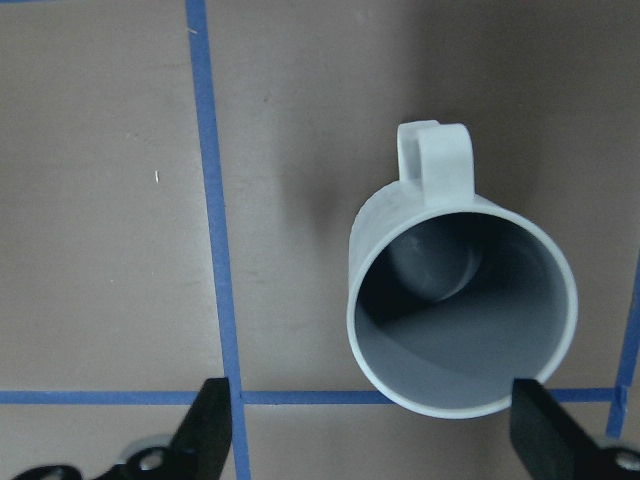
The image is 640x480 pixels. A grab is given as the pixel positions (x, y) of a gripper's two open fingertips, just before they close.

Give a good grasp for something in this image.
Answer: [[337, 241], [560, 231]]

